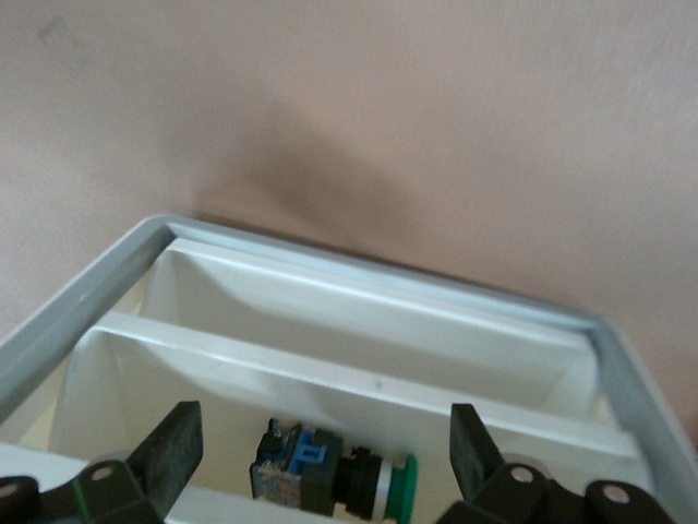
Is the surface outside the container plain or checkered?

Plain

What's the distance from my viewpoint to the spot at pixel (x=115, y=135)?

Somewhere near 9.5 in.

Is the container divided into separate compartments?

Yes, it is

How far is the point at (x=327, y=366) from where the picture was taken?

Maybe 7.5 in.

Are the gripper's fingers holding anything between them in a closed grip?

No, they're open

